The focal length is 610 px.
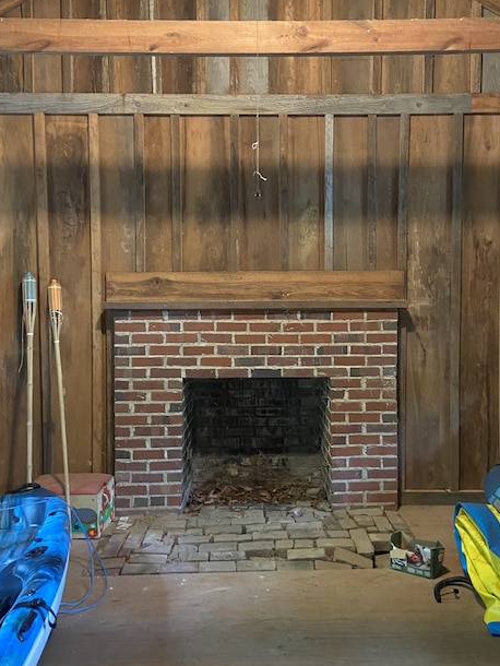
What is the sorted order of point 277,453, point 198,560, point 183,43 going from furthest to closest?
point 277,453, point 198,560, point 183,43

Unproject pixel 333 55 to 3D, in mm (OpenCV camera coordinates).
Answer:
(377, -1255, 2635)

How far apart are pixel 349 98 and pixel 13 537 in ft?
9.79

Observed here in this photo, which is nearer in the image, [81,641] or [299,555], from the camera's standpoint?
[81,641]

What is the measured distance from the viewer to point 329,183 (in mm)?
3764

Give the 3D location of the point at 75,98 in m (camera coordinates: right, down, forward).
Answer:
(-1.07, -1.44, 3.67)

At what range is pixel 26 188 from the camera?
150 inches

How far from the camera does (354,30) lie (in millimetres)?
2592

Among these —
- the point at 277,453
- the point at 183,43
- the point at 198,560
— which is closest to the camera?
the point at 183,43

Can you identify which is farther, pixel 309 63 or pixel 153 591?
pixel 309 63

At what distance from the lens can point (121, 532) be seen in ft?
12.0

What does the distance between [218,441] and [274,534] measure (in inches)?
41.8

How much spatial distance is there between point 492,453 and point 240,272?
2.01m

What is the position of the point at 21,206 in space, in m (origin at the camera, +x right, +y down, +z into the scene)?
(-1.44, -0.80, 3.82)

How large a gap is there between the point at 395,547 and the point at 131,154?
2.75m

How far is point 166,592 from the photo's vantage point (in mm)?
3046

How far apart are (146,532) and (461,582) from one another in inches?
68.5

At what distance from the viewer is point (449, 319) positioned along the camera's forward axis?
12.7ft

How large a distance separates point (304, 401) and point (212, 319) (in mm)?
1086

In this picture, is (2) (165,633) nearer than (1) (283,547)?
Yes

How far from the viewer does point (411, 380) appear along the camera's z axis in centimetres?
393

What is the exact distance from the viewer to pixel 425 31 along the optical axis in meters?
2.62

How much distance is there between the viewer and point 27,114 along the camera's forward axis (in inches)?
146
